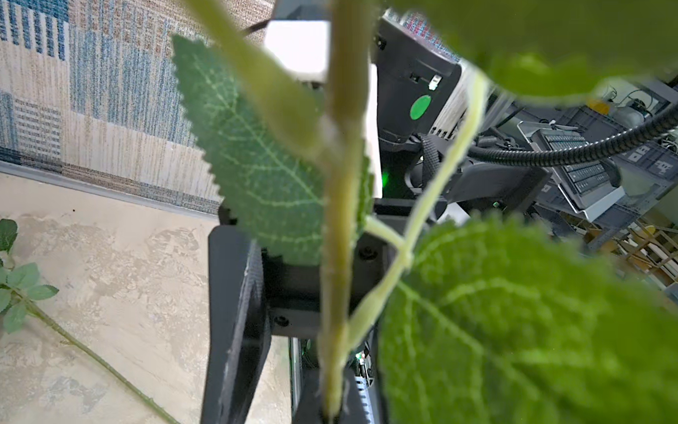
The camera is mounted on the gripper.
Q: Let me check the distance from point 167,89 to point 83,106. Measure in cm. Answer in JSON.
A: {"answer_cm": 14.6}
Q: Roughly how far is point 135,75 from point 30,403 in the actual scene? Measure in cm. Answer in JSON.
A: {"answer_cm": 43.3}
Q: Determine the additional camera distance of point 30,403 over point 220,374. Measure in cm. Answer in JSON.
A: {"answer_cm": 25.9}
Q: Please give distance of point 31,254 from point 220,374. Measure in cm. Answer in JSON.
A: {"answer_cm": 54.1}
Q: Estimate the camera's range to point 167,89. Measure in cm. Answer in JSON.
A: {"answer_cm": 54.4}
